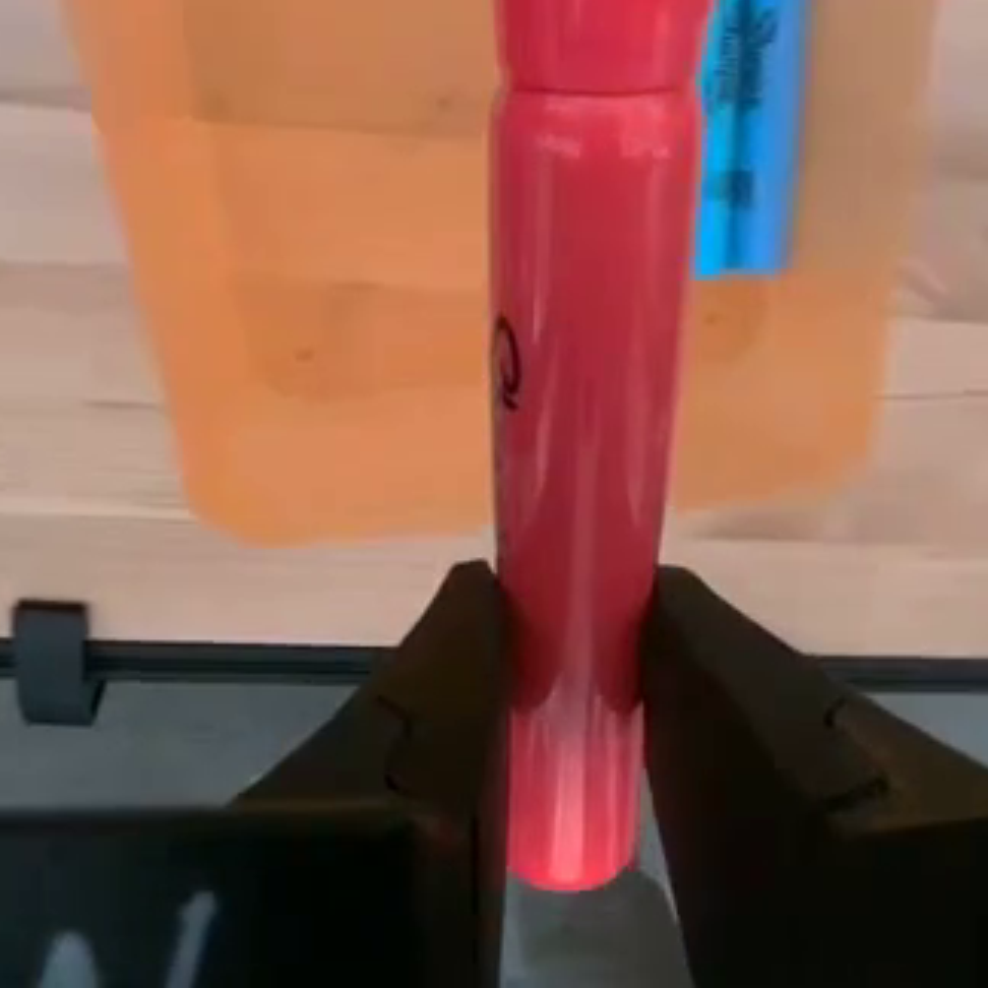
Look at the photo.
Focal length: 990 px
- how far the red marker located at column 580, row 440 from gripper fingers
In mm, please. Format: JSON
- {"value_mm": 32}
